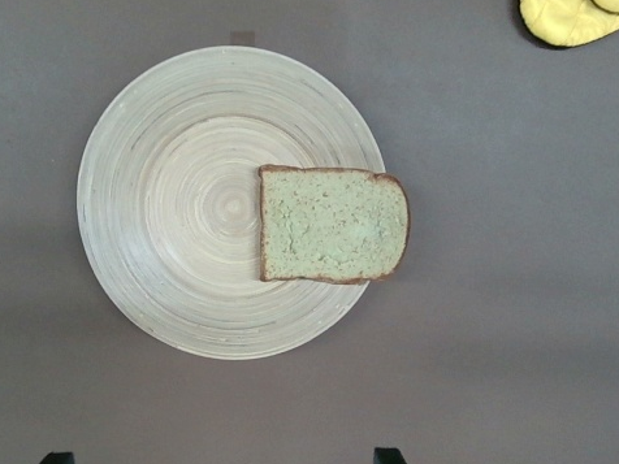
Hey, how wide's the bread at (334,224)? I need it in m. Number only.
0.140
